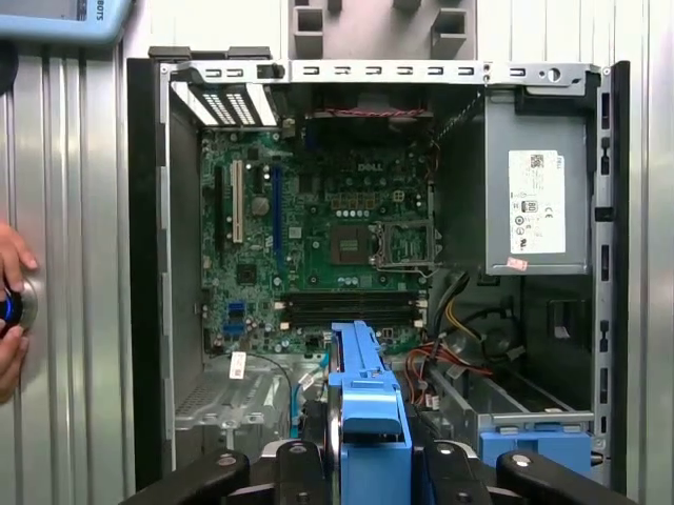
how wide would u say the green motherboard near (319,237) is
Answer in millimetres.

248 mm.

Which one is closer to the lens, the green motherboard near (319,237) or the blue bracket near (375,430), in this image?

The blue bracket.

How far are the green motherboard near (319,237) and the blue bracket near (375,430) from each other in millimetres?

336 mm.

